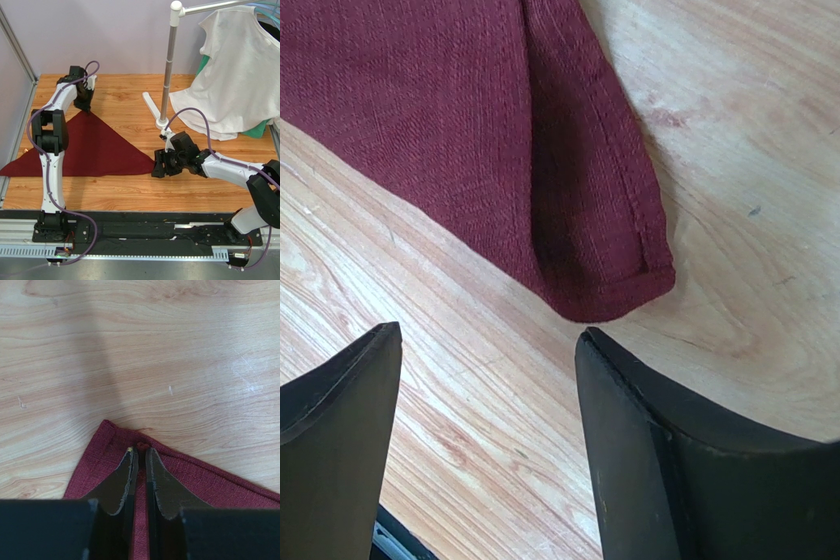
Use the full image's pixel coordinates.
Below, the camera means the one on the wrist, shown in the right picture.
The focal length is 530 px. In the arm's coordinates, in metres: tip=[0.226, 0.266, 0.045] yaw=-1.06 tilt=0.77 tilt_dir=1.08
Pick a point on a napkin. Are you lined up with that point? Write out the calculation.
Napkin: at (462, 108)
Where the gripper would land if it went straight down: (531, 305)
Offset right in the picture ≈ -0.022 m
Offset up in the picture ≈ 0.064 m
Picture right, in the arm's axes = (cos(yaw), sin(yaw)) = (cos(-1.06), sin(-1.06)) = (0.489, -0.872)
Picture up, in the arm's axes = (-sin(yaw), cos(yaw)) = (0.872, 0.489)
Move = offset right × picture right + offset up × picture up = -0.022 × (0.489, -0.872) + 0.064 × (0.872, 0.489) = (0.045, 0.050) m
Target = tip + move = (0.226, 0.266) + (0.045, 0.050) = (0.271, 0.316) m
Distance to move = √(0.045² + 0.050²) = 0.067 m
Lined up (within 0.02 m)? 0.067 ≥ 0.02, so no
